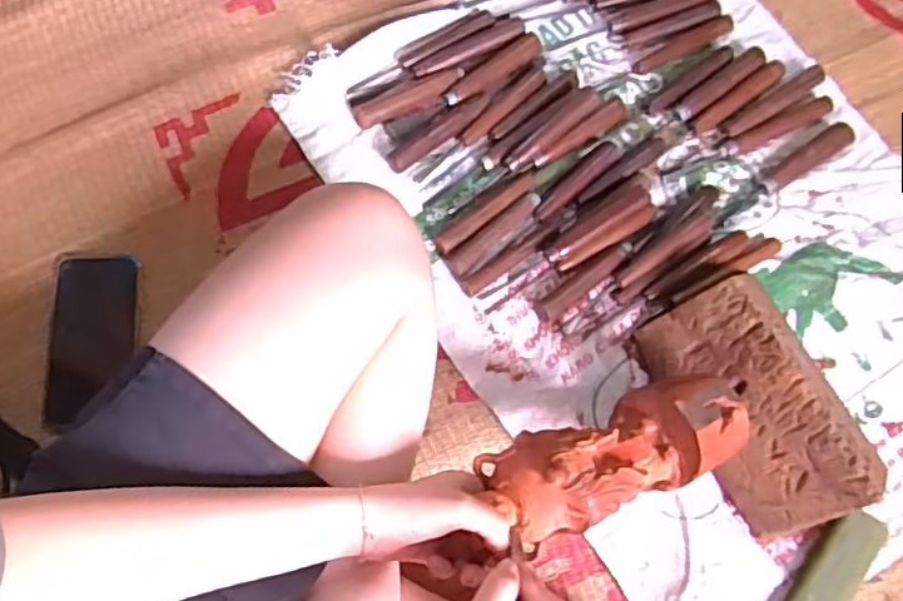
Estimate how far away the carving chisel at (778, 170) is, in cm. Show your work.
Edges: (715, 223), (850, 126)
Real span across the view ≈ 15.8 cm
Span in the image = √((850 − 715)² + (223 − 126)²) = 166 px
Focal length ≈ 720 px
Distance from the camera = focal length × real span ÷ span in the image = 720 × 15.8 ÷ 166 = 68.5 cm
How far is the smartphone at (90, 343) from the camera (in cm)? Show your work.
Edges: (77, 257), (64, 427)
Real span across the view ≈ 15.9 cm
Span in the image = √((77 − 64)² + (427 − 257)²) = 170 px
Distance from the camera = focal length × real span ÷ span in the image = 720 × 15.9 ÷ 170 = 67.3 cm
